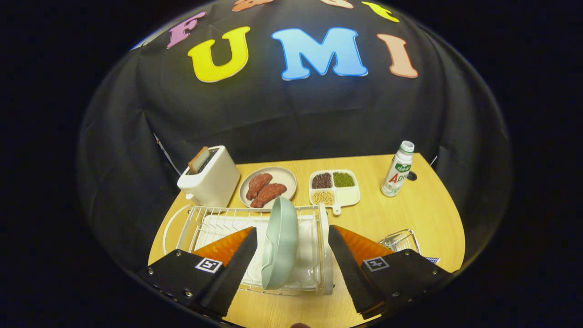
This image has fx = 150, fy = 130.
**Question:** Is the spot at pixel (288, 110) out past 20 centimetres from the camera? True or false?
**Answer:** true

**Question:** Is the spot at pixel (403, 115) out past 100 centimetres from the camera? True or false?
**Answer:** false

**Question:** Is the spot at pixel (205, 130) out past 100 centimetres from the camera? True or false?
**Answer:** false

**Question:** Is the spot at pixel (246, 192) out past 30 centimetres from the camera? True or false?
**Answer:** true

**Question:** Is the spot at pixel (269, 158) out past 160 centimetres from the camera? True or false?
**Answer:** false

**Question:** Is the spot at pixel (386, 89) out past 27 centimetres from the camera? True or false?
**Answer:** true

